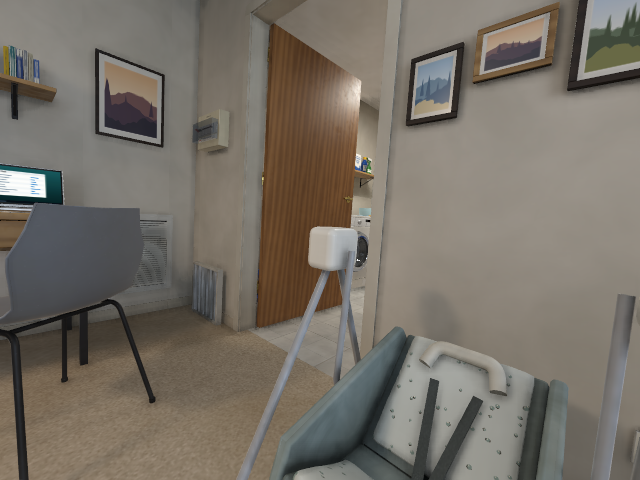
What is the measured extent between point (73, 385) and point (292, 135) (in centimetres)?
181.2

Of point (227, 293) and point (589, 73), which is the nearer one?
point (589, 73)

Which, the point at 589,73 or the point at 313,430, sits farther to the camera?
the point at 589,73

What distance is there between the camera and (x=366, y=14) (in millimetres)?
2235

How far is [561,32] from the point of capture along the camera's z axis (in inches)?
30.46

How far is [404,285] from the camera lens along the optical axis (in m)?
1.097

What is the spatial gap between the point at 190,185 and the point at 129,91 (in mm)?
721

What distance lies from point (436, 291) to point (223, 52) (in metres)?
2.092

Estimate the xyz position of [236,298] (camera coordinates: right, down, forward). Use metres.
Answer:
(-0.565, 0.396, 1.896)

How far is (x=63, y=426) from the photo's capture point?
101.5cm

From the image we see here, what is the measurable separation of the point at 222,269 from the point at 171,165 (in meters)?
0.926

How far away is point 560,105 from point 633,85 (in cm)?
13.6

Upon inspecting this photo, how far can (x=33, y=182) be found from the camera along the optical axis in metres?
1.471

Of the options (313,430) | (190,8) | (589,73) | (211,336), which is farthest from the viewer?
(190,8)

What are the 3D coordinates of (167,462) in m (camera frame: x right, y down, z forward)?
(-0.489, 0.714, 0.899)

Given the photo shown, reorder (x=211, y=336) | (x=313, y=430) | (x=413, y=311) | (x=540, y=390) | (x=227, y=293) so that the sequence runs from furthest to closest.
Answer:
1. (x=227, y=293)
2. (x=211, y=336)
3. (x=413, y=311)
4. (x=540, y=390)
5. (x=313, y=430)

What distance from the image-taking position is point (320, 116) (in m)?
2.161

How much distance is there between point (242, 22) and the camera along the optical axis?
5.919ft

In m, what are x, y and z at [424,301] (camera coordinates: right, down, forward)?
(0.390, 0.229, 1.045)

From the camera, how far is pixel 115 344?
1.626m

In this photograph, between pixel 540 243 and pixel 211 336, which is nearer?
pixel 540 243

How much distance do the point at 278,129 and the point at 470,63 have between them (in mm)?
1255

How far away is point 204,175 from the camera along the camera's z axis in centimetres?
219.5
